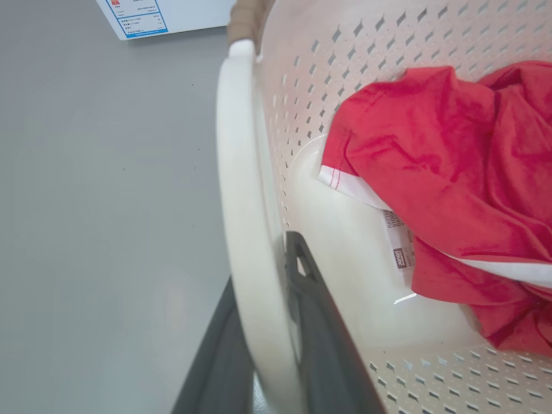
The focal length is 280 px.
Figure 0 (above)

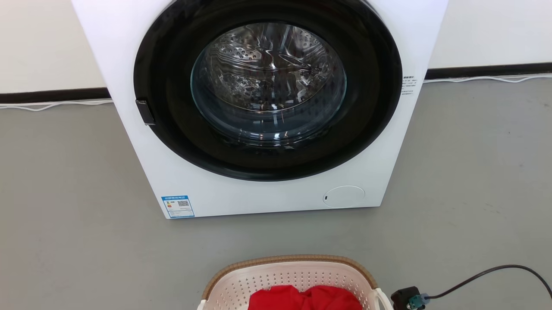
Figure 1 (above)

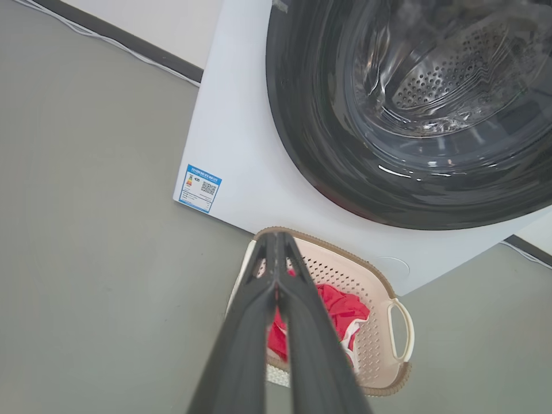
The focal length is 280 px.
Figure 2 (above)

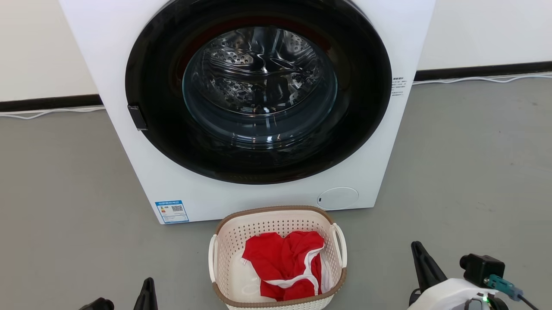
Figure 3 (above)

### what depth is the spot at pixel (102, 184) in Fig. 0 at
16.0in

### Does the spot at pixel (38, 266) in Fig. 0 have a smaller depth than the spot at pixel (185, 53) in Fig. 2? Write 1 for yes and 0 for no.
1

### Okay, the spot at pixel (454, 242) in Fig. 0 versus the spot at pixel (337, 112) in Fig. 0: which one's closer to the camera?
the spot at pixel (454, 242) in Fig. 0

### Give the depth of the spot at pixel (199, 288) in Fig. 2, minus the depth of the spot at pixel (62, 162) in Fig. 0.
5.4in

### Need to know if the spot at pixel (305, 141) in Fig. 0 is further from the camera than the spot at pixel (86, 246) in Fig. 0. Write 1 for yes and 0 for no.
0

